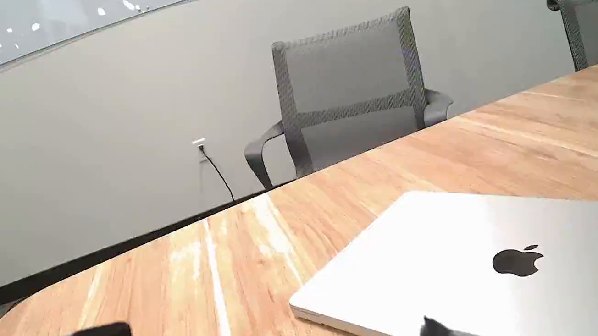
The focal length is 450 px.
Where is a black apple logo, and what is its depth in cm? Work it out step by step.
Position in the image: (509, 261)
Endpoints: (492, 267), (537, 259)
Apparent size = √((537 - 492)² + (267 - 259)²) = 46 px
Physical size ≈ 3.6 cm
Depth = focal length · physical size / apparent size = 450 · 3.6 / 46 = 35.2 cm
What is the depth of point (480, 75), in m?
2.332
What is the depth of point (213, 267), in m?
0.527
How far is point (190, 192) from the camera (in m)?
2.532
